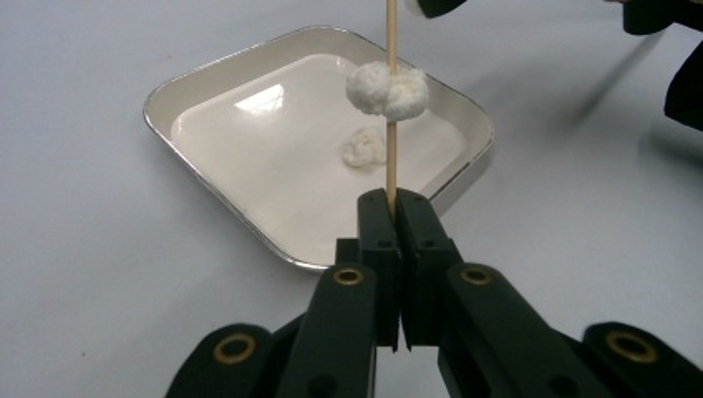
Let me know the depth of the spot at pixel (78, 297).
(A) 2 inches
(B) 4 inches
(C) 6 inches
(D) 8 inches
C
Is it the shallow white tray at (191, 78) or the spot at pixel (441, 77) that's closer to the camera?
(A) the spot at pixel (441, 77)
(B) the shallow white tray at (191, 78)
B
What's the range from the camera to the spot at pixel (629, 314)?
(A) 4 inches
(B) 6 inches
B
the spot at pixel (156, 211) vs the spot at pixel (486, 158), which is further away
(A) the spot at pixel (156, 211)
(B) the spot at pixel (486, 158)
B
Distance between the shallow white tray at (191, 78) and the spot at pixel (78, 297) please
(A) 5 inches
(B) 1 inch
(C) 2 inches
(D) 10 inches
A
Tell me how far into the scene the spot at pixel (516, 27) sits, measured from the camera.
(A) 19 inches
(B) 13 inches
B
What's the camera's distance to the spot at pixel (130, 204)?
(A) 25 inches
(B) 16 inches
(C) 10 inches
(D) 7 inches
D
